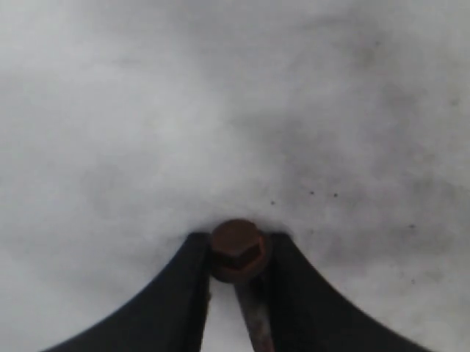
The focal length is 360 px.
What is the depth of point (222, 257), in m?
0.10
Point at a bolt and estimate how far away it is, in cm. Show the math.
Location: (240, 246)
Endpoints: (240, 219), (240, 281)
Apparent size = 281 - 219 = 62 px
Actual size: about 1.8 cm
Distance from the camera = focal length * actual size / apparent size = 360 * 1.8 / 62 = 10.5 cm
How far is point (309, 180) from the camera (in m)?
0.11
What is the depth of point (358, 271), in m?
0.13
